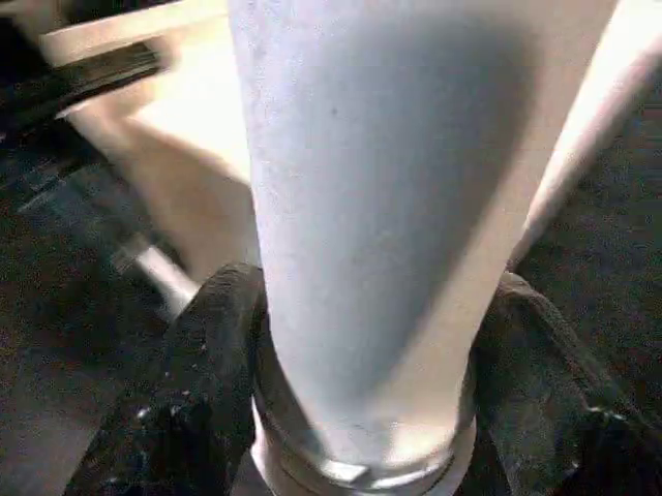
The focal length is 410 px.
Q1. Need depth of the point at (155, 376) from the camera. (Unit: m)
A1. About 0.066 meters

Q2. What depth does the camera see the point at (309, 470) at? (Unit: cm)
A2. About 9.1 centimeters

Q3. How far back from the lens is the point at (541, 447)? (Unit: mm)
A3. About 69 millimeters

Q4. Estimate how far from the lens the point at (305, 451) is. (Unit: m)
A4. About 0.090 meters

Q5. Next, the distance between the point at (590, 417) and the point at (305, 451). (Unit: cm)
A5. About 5.7 centimeters

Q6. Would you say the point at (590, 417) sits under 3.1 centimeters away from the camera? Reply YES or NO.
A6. NO

